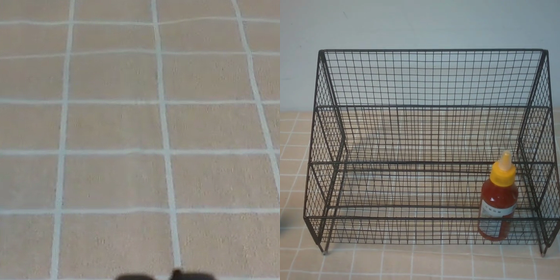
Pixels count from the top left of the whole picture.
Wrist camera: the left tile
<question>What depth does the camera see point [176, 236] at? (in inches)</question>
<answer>That's 14.7 inches.</answer>
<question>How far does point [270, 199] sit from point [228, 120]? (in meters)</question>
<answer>~0.061 meters</answer>
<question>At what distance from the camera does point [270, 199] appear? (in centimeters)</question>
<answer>Point [270, 199] sits about 39.4 centimeters away.</answer>
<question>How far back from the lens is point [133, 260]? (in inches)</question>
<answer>Around 14.2 inches.</answer>
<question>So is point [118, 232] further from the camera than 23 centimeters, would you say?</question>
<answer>Yes</answer>
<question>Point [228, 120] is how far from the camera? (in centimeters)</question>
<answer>Roughly 44.1 centimeters from the viewpoint.</answer>
